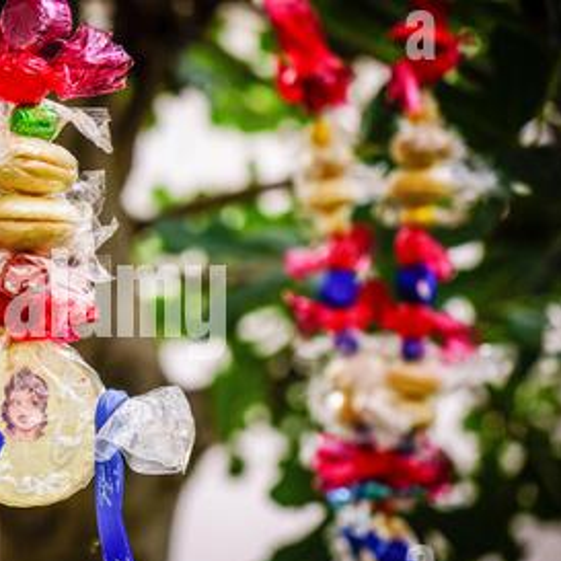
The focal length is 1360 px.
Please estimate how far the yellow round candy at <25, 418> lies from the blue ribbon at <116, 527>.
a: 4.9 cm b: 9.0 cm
a
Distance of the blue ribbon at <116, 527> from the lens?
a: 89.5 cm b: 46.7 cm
b
